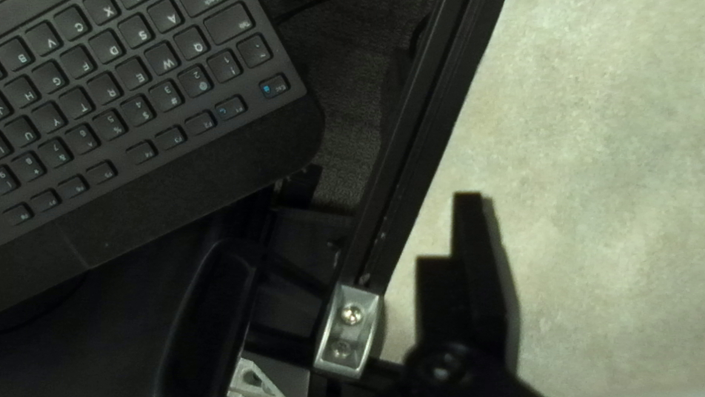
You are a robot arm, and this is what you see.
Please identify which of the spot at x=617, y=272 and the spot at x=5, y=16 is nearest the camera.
The spot at x=617, y=272.
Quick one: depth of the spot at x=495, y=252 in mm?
About 126 mm.
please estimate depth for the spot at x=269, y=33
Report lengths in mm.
About 436 mm.
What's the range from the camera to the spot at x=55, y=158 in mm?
About 472 mm.
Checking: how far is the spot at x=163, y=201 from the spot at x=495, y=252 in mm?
About 392 mm.
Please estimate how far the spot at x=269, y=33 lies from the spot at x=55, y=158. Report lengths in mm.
About 148 mm.
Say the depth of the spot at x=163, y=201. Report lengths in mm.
About 493 mm.
